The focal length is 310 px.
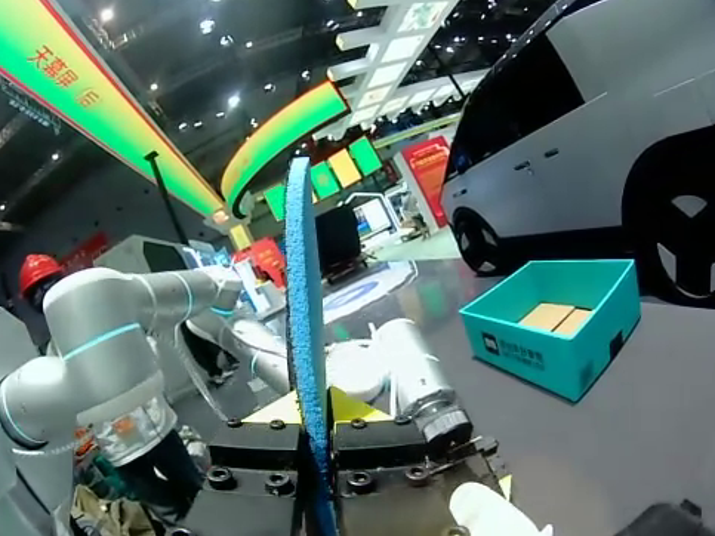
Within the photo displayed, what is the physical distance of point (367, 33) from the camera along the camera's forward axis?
5.492m

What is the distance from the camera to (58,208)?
4871 millimetres

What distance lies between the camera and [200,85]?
5010 mm

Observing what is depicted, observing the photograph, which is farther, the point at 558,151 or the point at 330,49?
the point at 330,49

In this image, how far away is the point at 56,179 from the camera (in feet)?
14.193

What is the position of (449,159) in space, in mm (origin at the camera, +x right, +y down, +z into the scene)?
(1083, -1249, 3384)

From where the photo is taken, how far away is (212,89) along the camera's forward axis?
5.307 metres

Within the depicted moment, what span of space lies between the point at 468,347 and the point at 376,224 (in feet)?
22.039

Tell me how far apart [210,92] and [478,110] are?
18.210 feet

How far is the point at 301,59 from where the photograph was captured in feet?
18.834

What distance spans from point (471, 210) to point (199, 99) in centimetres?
577.1

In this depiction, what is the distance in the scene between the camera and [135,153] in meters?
5.303

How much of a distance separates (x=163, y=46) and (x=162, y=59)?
0.300 m

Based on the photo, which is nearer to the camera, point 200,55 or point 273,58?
point 200,55

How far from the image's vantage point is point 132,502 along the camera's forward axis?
3.183ft

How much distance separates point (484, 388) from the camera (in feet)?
2.071

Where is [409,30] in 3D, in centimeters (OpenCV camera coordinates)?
(138.2, -542.6, 564.6)

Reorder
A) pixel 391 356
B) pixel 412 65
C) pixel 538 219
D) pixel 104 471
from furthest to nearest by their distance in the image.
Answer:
1. pixel 412 65
2. pixel 538 219
3. pixel 104 471
4. pixel 391 356

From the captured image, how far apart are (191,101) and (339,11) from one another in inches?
142.93

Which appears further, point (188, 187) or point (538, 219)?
point (188, 187)

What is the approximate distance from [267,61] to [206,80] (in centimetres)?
132.5

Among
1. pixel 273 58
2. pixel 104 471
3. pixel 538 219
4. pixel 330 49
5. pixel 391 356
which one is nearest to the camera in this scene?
pixel 391 356

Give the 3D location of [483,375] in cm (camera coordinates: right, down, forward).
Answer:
(30.9, 25.3, 68.4)
